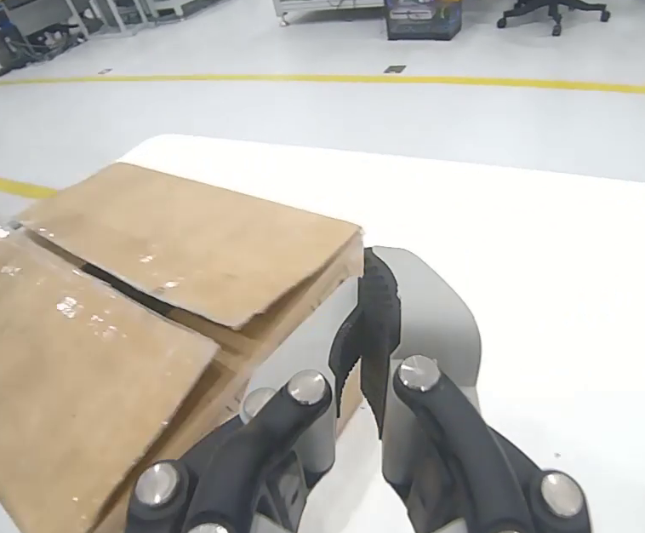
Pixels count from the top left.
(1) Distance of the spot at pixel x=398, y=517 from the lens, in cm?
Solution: 29.2 centimeters
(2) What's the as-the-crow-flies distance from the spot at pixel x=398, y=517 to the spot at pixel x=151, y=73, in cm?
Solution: 375.1 centimeters
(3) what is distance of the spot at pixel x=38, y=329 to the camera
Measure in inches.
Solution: 10.8 inches
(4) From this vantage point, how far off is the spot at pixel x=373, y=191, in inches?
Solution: 23.0 inches
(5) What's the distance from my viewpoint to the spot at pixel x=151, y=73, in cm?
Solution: 334.2 centimeters
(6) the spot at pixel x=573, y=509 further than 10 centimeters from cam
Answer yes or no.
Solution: no
